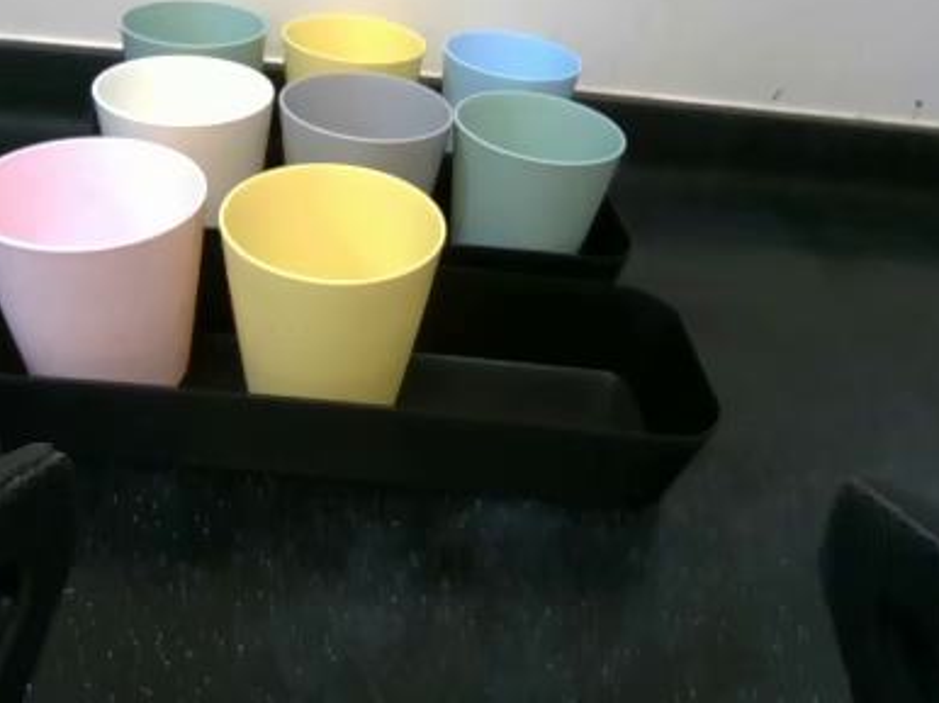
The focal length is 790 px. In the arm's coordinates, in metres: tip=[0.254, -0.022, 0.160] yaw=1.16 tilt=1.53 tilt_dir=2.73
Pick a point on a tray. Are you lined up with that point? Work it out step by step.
Tray: pixel (667, 412)
Where the gripper would land, going straight down: below the picture
Gap right in the picture: about 0.103 m
Gap up in the picture: about 0.177 m
Picture right, in the arm's axes = (cos(yaw), sin(yaw)) = (cos(1.16), sin(1.16)) = (0.399, 0.917)
Picture up, in the arm's axes = (-sin(yaw), cos(yaw)) = (-0.917, 0.399)
Move = gap right * picture right + gap up * picture up = 0.103 * (0.399, 0.917) + 0.177 * (-0.917, 0.399) = (-0.121, 0.165) m
Target = tip + move = (0.254, -0.022) + (-0.121, 0.165) = (0.133, 0.143) m
Length of the move = sqrt((-0.121)^2 + 0.165^2) = 0.205 m
Lined up (within 0.02 m)? 0.205 >= 0.02, so no
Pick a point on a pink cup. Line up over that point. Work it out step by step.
Pink cup: pixel (86, 254)
Where the gripper would land, going straight down: below the picture
Gap right in the picture: about -0.097 m
Gap up in the picture: about 0.128 m
Picture right, in the arm's axes = (cos(yaw), sin(yaw)) = (cos(1.16), sin(1.16)) = (0.399, 0.917)
Picture up, in the arm's axes = (-sin(yaw), cos(yaw)) = (-0.917, 0.399)
Move = gap right * picture right + gap up * picture up = -0.097 * (0.399, 0.917) + 0.128 * (-0.917, 0.399) = (-0.156, -0.038) m
Target = tip + move = (0.254, -0.022) + (-0.156, -0.038) = (0.098, -0.060) m
Length of the move = sqrt((-0.156)^2 + (-0.038)^2) = 0.161 m
Lined up before moving (within 0.02 m)? 0.161 >= 0.02, so no
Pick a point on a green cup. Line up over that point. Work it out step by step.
Green cup: pixel (536, 169)
Where the gripper would land, going straight down: below the picture
Gap right in the picture: about 0.041 m
Gap up in the picture: about 0.231 m
Picture right, in the arm's axes = (cos(yaw), sin(yaw)) = (cos(1.16), sin(1.16)) = (0.399, 0.917)
Picture up, in the arm's axes = (-sin(yaw), cos(yaw)) = (-0.917, 0.399)
Move = gap right * picture right + gap up * picture up = 0.041 * (0.399, 0.917) + 0.231 * (-0.917, 0.399) = (-0.195, 0.130) m
Target = tip + move = (0.254, -0.022) + (-0.195, 0.130) = (0.059, 0.108) m
Length of the move = sqrt((-0.195)^2 + 0.130^2) = 0.234 m
Lined up before moving (within 0.02 m)? 0.234 >= 0.02, so no
